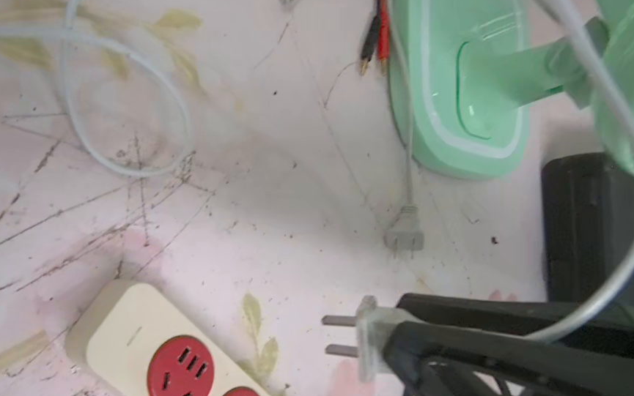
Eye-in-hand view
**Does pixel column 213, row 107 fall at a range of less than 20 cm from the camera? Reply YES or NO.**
NO

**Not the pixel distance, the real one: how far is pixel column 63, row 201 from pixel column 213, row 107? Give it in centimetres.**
10.3 cm

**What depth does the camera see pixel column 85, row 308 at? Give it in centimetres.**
23.2 cm

